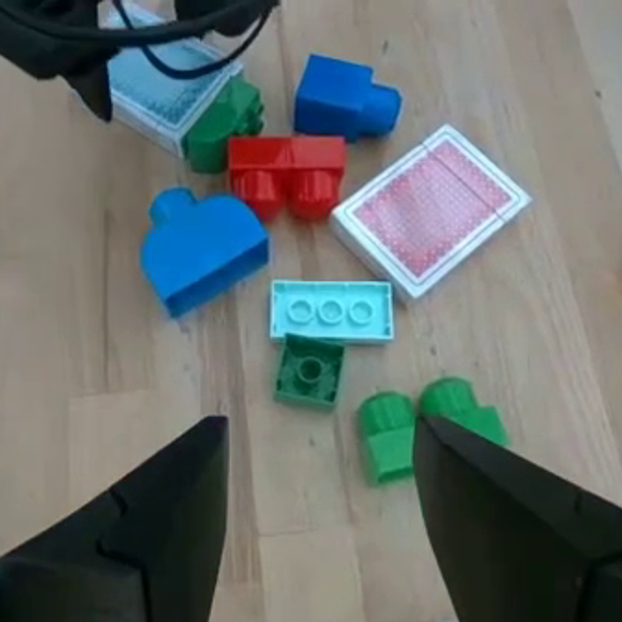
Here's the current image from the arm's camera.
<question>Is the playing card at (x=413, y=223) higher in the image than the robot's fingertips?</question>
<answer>yes</answer>
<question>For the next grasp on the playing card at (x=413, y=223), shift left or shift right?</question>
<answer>right</answer>
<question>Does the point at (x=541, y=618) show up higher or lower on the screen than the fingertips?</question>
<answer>lower</answer>
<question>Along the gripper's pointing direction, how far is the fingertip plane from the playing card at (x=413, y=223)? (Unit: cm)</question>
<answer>roughly 22.8 cm</answer>
